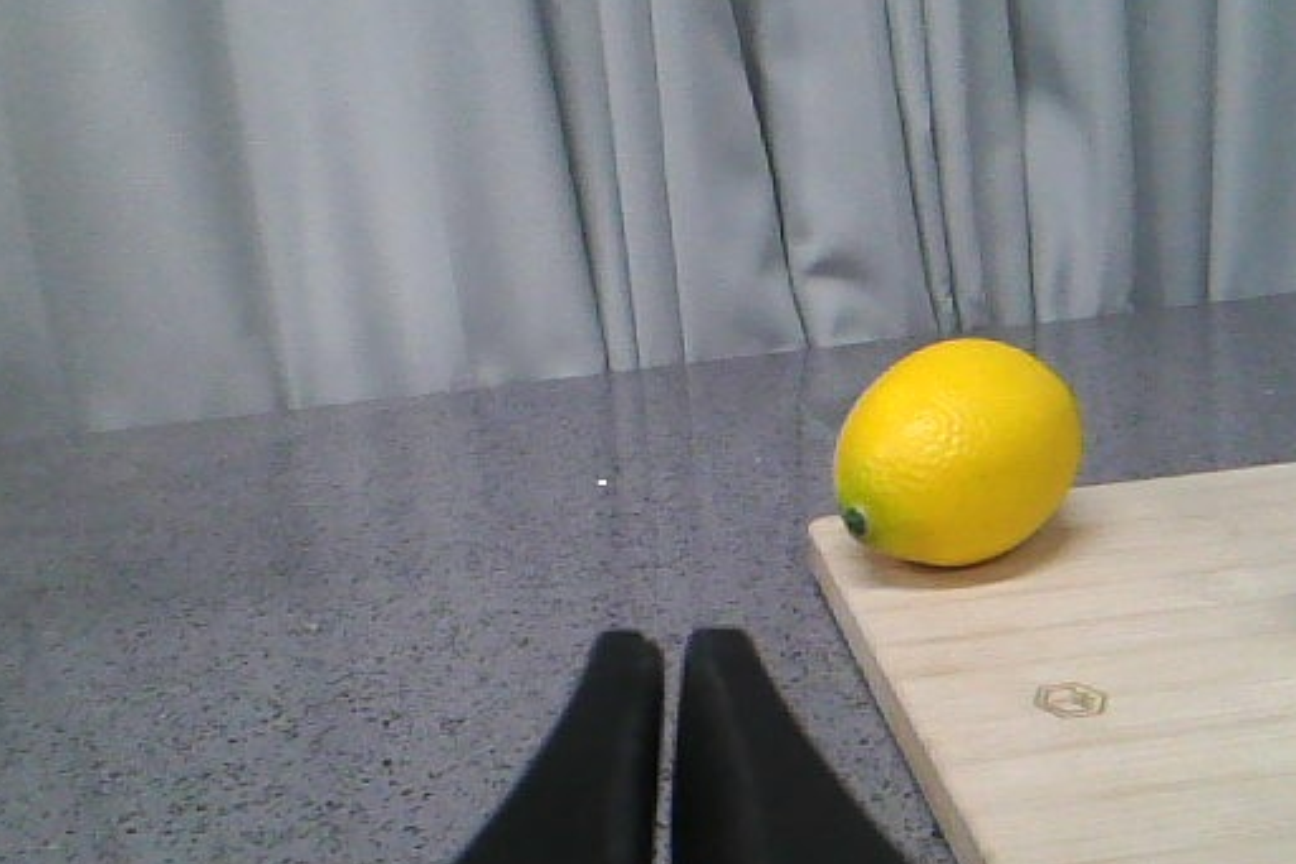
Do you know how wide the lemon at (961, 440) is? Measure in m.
~0.074 m

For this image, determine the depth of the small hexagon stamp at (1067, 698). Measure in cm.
~30.8 cm

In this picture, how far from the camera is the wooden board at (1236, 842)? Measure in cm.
~25.1 cm

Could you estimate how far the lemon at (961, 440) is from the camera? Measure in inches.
~14.2 in

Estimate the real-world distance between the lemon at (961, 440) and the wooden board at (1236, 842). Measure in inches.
~5.3 in

